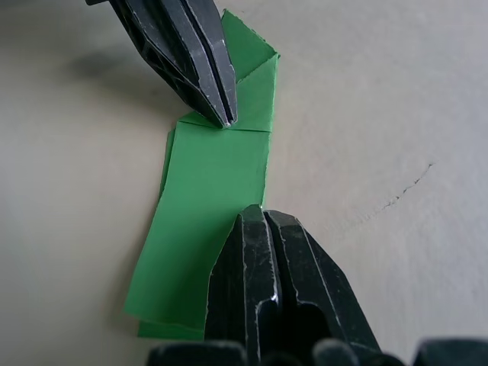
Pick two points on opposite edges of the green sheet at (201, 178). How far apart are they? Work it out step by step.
Real size ≈ 4.0 cm
Endpoints: (164, 169), (263, 194)
Size in pixels = √((263 - 164)² + (194 - 169)²) = 102 px
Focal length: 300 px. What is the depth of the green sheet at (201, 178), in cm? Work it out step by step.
Depth = focal length × real size / size in pixels = 300 × 4.0 / 102 = 11.8 cm
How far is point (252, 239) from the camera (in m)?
0.074
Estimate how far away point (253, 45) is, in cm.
13.6
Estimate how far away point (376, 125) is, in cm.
12.0
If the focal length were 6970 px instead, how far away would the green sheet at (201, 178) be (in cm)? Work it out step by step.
Depth = focal length × real size / size in pixels = 6970 × 4.0 / 102 = 273.3 cm
